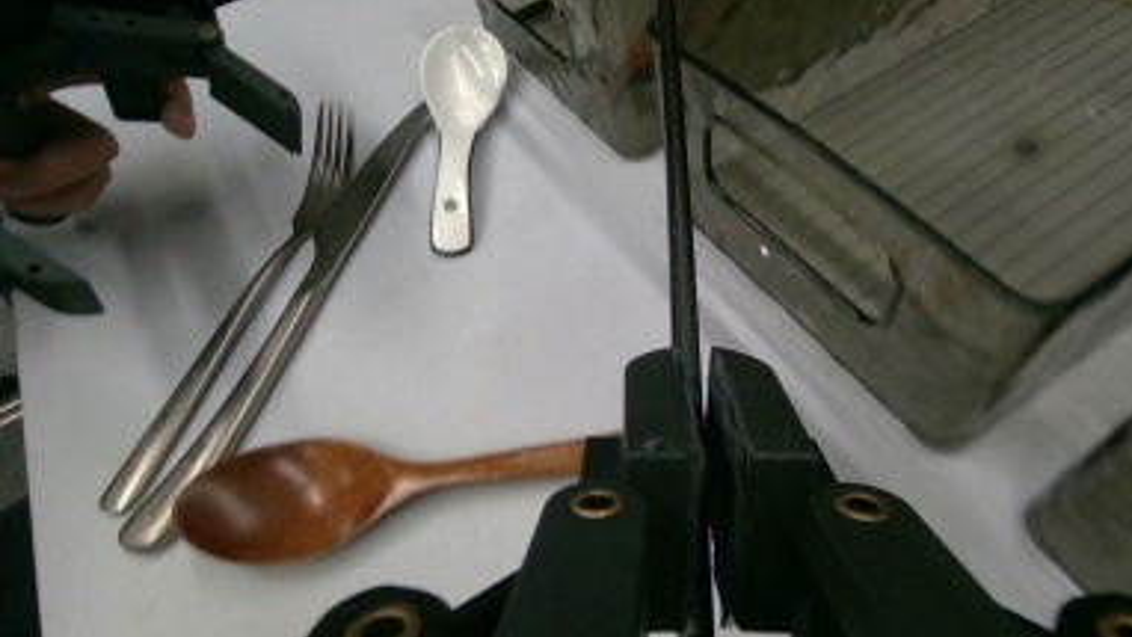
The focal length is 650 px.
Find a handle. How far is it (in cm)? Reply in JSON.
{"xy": [155, 445], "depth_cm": 23.3}
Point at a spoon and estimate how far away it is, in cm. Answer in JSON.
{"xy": [463, 57], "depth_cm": 32.1}
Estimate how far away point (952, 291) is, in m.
0.150
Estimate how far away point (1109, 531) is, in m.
0.151
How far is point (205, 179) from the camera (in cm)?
31.9
